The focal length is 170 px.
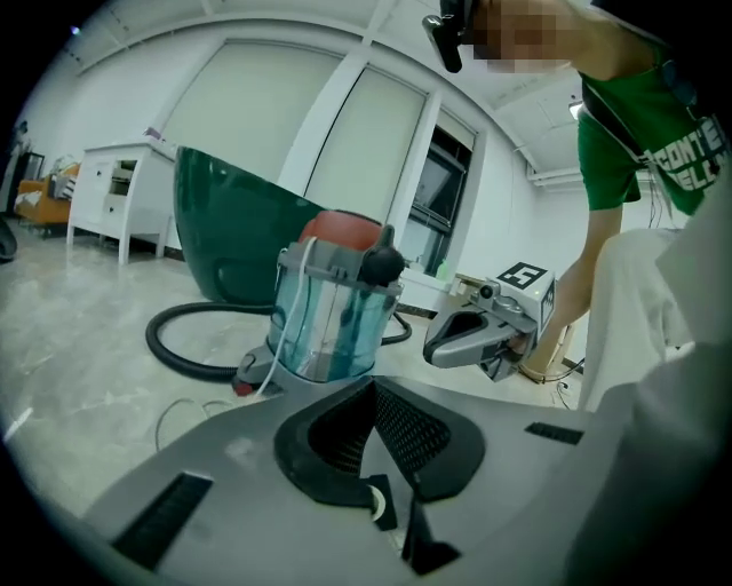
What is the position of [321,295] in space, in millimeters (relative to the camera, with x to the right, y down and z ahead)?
(-86, 6, 313)

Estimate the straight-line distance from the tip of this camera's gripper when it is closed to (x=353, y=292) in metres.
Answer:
0.216

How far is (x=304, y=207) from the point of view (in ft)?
2.164

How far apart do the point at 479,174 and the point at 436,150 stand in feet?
1.934

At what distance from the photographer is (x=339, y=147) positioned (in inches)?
51.33

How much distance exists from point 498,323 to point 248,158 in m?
1.920

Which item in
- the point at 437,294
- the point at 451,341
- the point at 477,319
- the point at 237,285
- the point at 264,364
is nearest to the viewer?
the point at 451,341

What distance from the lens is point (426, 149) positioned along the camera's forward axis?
135.9 cm

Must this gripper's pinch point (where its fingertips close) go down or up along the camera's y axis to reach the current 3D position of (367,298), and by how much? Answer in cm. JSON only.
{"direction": "up", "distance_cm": 4.3}

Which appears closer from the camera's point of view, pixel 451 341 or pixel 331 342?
pixel 451 341

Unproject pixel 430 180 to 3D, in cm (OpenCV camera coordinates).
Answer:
(74.4, -135.1, 179.3)

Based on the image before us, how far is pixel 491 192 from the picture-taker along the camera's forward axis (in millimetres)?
1674

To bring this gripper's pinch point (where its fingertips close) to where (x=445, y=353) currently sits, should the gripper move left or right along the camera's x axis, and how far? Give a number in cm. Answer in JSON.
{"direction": "right", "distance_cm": 6.7}

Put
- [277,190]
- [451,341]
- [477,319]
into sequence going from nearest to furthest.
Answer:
[451,341]
[477,319]
[277,190]

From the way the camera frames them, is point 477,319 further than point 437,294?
No

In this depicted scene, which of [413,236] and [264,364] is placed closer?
[264,364]

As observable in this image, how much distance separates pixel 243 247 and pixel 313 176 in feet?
3.610

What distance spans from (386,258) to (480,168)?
2.373 metres

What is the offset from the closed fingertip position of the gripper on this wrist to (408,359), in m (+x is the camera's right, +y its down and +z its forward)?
(0.185, 0.266, 0.671)

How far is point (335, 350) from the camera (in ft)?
1.119

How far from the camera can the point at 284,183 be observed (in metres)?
1.123

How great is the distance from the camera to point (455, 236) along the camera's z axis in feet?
6.124

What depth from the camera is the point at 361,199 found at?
59.06 inches

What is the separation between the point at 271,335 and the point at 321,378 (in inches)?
6.10

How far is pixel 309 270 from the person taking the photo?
299 millimetres

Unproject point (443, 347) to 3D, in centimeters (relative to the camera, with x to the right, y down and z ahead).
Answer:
(7.5, 5.5, 16.1)

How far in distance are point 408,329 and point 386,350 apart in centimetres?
36.9
